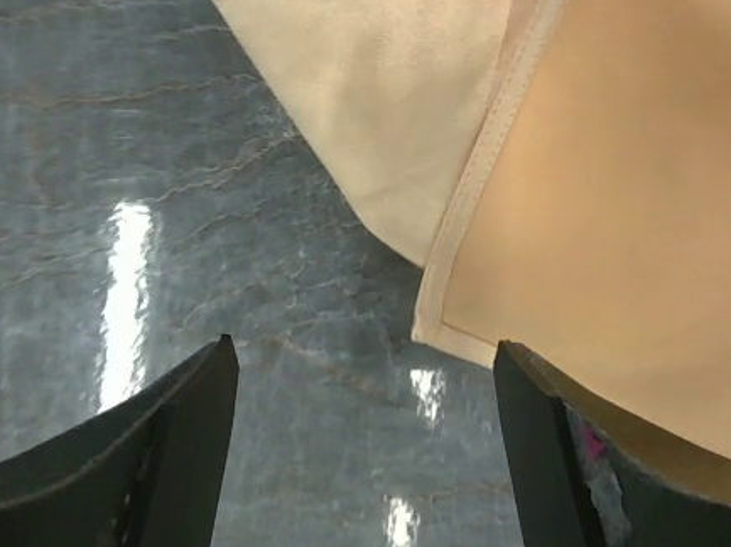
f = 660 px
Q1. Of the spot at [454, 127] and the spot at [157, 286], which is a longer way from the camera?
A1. the spot at [157, 286]

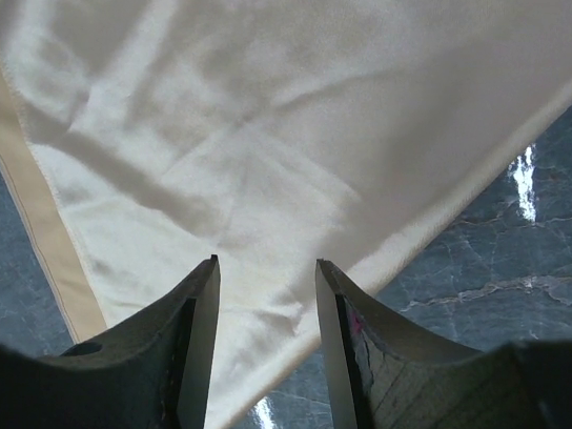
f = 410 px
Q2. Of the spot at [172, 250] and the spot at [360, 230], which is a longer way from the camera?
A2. the spot at [172, 250]

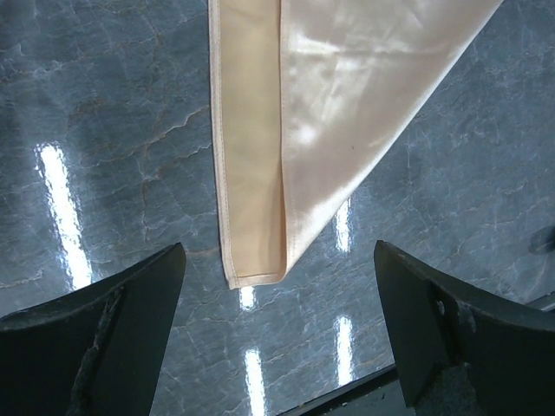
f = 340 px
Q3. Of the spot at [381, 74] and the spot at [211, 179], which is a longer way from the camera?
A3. the spot at [381, 74]

